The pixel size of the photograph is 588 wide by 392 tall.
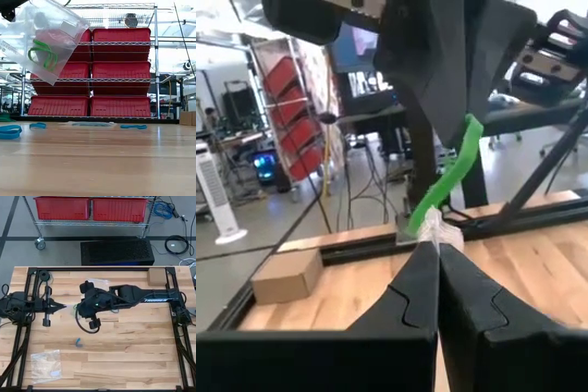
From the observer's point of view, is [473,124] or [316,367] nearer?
[316,367]

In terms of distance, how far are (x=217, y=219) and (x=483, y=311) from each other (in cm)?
361.9

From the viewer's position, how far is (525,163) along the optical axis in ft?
11.58

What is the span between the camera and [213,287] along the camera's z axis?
2.48 meters

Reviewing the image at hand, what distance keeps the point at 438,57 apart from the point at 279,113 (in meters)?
3.89

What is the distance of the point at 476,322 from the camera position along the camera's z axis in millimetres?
61

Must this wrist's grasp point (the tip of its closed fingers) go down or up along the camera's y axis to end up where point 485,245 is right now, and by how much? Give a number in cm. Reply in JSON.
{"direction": "down", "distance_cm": 7.9}

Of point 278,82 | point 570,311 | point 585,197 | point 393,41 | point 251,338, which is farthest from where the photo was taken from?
point 278,82

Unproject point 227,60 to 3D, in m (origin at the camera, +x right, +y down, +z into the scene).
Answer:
(-2.079, -1.712, 4.523)

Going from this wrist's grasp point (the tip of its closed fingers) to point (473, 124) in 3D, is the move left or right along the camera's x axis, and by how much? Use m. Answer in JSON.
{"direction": "right", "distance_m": 0.020}

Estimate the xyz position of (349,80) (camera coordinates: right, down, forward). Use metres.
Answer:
(-0.125, -0.345, 1.067)

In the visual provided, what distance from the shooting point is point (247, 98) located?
179.88 inches

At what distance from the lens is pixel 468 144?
14.7 cm

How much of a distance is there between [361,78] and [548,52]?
91.9 cm

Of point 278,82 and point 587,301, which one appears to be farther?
point 278,82

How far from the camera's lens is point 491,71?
167mm

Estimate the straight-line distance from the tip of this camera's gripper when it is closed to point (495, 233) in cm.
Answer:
65.4

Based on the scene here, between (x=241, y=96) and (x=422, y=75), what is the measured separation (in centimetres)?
492.2

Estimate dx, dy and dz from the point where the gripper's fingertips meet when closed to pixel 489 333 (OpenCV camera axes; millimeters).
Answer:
(1, 2, -53)

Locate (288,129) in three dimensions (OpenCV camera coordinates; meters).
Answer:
(-1.092, -0.714, 3.807)

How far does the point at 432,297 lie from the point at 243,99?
16.499 ft

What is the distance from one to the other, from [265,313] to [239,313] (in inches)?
1.84

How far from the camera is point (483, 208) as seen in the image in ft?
2.84

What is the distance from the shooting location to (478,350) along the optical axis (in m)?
0.06

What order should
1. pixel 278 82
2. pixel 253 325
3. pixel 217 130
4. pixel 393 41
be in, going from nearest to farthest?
1. pixel 393 41
2. pixel 253 325
3. pixel 278 82
4. pixel 217 130

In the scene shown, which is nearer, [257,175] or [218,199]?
[218,199]

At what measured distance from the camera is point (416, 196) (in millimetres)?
668
